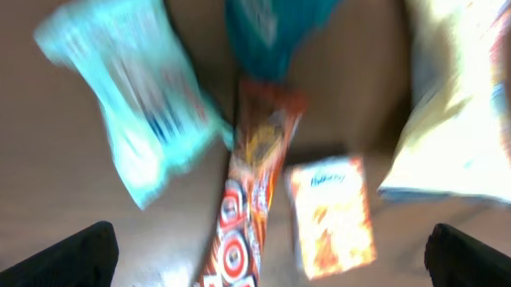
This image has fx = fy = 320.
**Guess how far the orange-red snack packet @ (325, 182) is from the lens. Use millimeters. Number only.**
216

